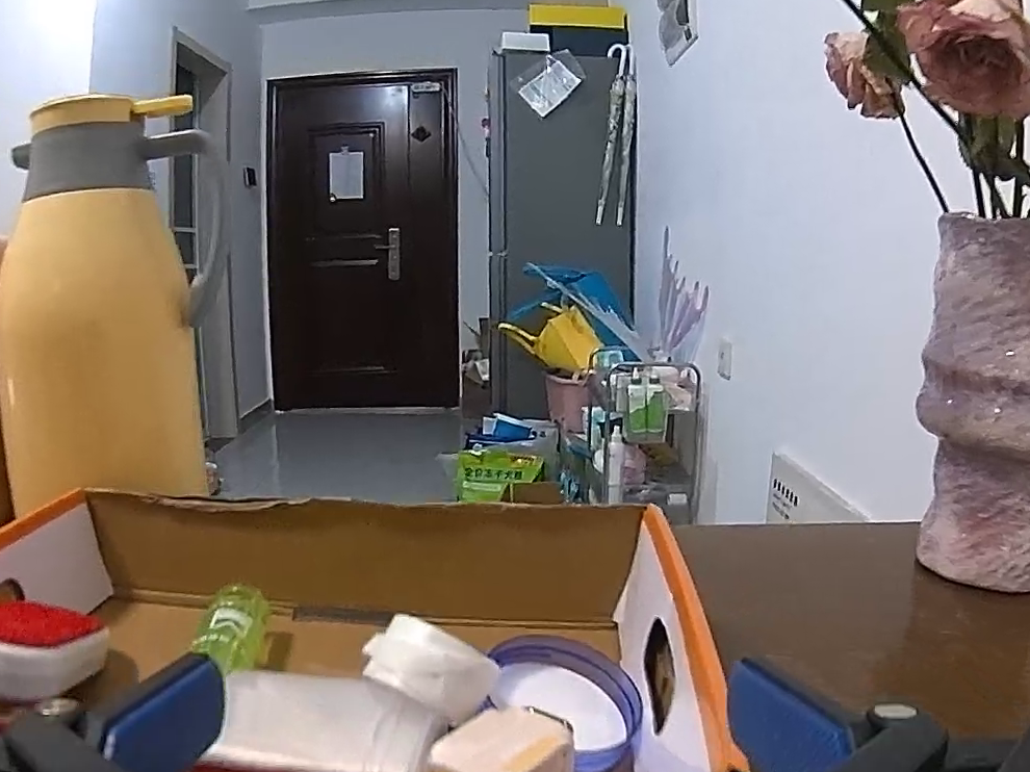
### In a list sorted by increasing x-coordinate, would an object exactly at the image centre come after or before the white bottle at (320, 723)?
After

### From the viewpoint of someone standing in front of the camera but facing toward the lens, on which side, left or right, does the blue-rimmed lid sit relative to the white bottle at (320, 723)?
Left

